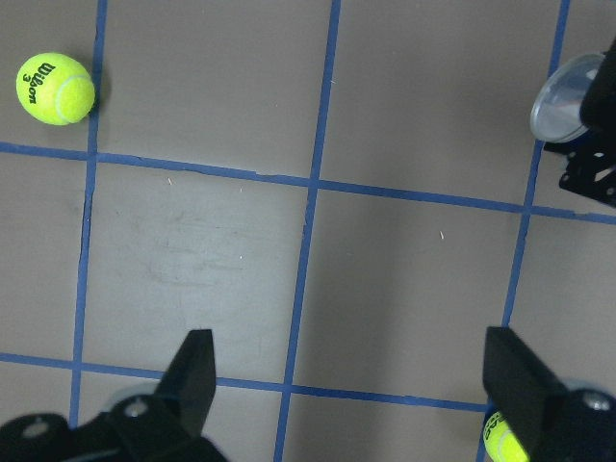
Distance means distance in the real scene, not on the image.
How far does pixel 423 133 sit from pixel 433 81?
0.182 feet

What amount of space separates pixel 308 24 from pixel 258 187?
0.583ft

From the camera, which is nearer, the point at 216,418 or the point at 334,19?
the point at 334,19

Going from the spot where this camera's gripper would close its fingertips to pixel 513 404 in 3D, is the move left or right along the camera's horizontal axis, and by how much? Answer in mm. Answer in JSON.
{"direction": "right", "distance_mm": 42}

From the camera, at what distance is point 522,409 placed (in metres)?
0.118

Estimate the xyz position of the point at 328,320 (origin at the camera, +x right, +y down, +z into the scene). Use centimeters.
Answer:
(1.4, 10.3, 50.5)

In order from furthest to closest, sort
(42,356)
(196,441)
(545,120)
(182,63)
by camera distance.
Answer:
(42,356), (182,63), (545,120), (196,441)

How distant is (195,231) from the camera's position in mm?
489

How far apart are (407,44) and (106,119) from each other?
1.074ft

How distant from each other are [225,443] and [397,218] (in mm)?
325

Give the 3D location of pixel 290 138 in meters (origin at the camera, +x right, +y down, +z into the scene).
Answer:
(-0.027, -0.097, 0.481)

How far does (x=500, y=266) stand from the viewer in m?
0.504

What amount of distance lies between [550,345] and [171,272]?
436 millimetres

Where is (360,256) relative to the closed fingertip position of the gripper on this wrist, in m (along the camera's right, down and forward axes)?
(0.038, -0.009, 0.338)

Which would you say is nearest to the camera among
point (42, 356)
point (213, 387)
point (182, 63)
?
point (213, 387)

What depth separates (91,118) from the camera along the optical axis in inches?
18.60

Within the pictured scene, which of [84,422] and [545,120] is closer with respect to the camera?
[545,120]

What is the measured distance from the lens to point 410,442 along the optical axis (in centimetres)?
52.4

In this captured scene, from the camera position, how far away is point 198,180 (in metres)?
0.483

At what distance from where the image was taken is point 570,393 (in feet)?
0.351

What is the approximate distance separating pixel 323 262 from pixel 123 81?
0.285 metres

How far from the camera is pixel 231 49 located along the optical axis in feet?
1.540

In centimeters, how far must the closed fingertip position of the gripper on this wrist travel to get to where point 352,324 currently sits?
35.5

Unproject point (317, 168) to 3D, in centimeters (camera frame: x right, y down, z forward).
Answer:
(0.1, -6.5, 48.6)

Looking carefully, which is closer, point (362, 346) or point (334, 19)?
point (334, 19)

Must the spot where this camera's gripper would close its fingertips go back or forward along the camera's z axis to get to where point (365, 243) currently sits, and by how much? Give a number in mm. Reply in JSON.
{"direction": "forward", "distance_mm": 337}

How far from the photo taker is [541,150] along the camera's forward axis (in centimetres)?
49.1
